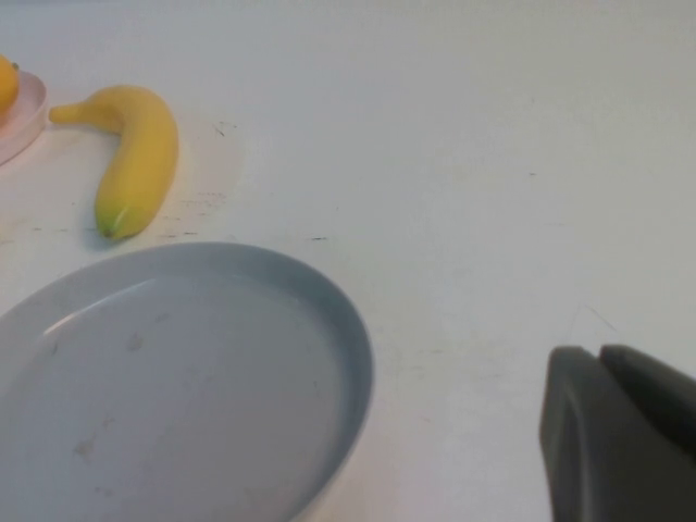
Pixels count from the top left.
What distance separates the grey-blue plate at <184, 392> from the camera?
279 millimeters
What distance separates the spot at pixel <102, 232> from the camera?
349 millimeters
What distance separates the spot at pixel <511, 297> from the camera?
307 millimeters
What distance separates the spot at pixel <166, 499> from the camera?
241 millimeters
What distance separates the spot at pixel <501, 193> from the camera?
370 millimeters
What distance separates the spot at pixel <347, 298> from the camera?
295 millimeters
